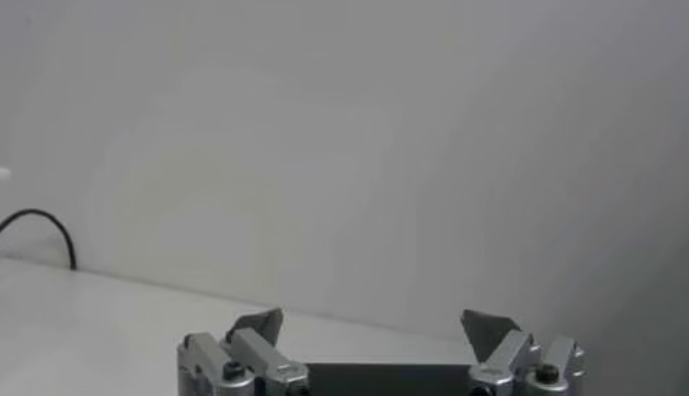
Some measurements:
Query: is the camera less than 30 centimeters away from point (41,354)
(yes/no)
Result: No
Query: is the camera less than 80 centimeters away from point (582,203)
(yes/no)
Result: Yes
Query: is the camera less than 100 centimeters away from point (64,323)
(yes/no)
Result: Yes
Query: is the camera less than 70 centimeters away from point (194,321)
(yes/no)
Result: Yes
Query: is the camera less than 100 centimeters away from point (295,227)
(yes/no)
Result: Yes
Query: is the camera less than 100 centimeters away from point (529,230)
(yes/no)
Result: Yes
